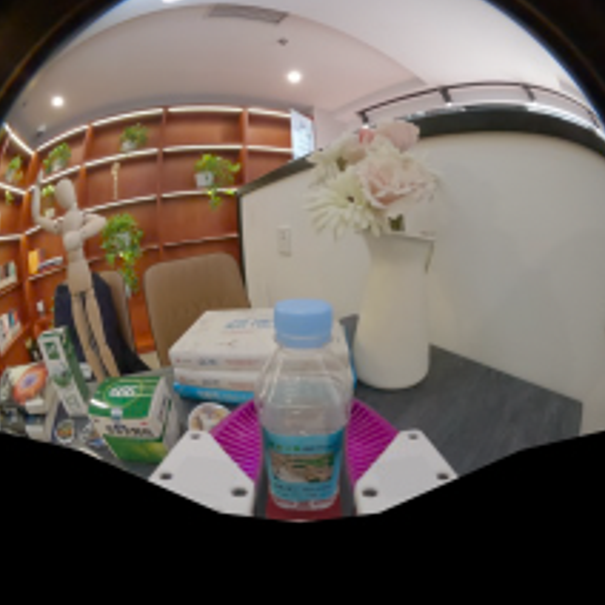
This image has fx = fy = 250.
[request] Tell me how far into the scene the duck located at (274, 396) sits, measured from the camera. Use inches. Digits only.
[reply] not in this picture
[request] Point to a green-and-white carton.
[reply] (129, 406)
